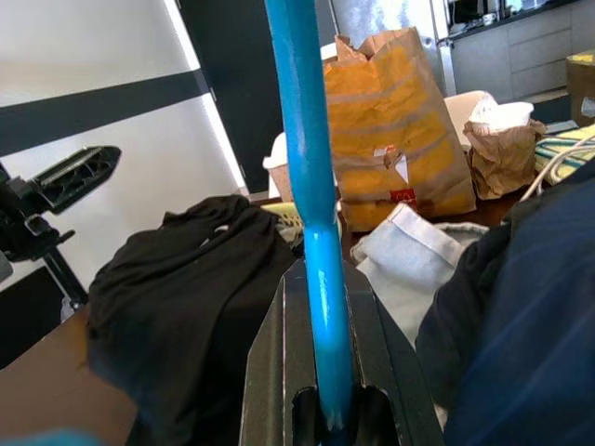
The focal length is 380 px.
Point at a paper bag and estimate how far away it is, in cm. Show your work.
Location: (503, 155)
Opposite edges: (504, 130), (507, 192)
Apparent span = √((507 - 504)² + (192 - 130)²) = 62 px
Actual span ≈ 9.1 cm
Distance = focal length × actual span / apparent span = 380 × 9.1 / 62 = 55.8 cm
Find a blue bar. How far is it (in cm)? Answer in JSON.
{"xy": [296, 70], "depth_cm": 6.4}
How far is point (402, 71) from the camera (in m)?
0.452
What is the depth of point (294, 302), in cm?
8.2
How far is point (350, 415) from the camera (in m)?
0.066
